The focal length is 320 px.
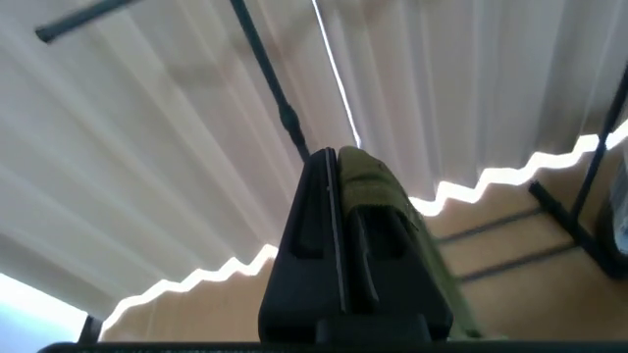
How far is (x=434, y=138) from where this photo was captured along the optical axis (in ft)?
3.508

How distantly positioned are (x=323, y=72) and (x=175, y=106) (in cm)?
43.5

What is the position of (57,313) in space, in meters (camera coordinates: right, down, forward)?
(-1.045, 0.571, 1.336)

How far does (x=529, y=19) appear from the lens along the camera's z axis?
818mm

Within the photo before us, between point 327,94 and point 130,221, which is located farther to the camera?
point 130,221

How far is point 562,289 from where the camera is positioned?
39.18 inches

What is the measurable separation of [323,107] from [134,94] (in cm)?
52.7

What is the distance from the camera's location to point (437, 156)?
3.681ft

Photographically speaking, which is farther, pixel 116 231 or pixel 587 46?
pixel 116 231

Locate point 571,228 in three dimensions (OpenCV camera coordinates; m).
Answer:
(0.897, 0.181, 1.088)

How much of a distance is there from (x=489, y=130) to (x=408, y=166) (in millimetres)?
281

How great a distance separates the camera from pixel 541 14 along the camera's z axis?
2.664 ft

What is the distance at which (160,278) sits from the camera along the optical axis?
1.458 m

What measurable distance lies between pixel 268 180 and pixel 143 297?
924mm

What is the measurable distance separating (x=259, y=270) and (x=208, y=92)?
2.804 ft

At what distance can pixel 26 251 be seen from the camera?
3.739 ft

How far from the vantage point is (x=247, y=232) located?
1.334 metres

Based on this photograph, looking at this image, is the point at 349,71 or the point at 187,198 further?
the point at 187,198

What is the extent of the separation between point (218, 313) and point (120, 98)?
951 millimetres

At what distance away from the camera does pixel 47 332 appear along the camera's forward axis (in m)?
1.286

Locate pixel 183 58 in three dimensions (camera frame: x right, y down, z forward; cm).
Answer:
(-32.9, -30.8, 83.9)
